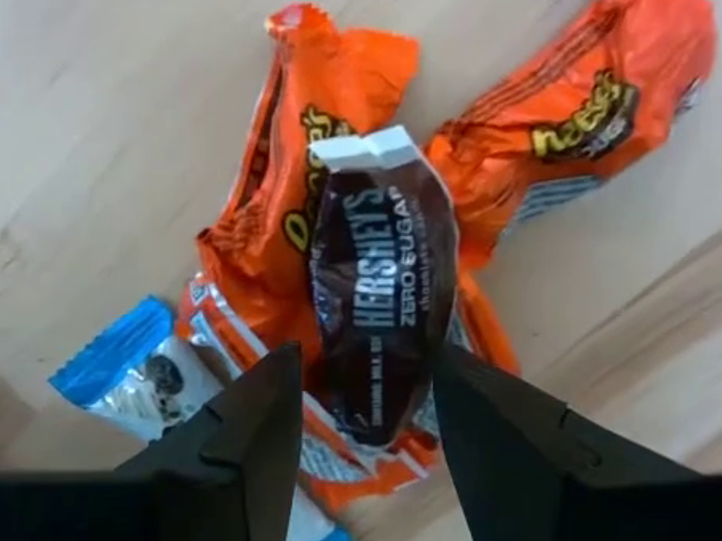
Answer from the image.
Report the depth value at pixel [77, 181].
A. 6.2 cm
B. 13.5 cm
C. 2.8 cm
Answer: B.
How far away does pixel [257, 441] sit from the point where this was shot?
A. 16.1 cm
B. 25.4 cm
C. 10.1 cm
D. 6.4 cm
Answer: D.
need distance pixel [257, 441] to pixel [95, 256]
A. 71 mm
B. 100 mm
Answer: B.
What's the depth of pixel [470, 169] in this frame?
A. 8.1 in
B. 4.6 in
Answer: B.
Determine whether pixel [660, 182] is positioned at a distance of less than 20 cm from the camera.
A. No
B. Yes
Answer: B.
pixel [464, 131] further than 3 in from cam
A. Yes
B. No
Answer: A.
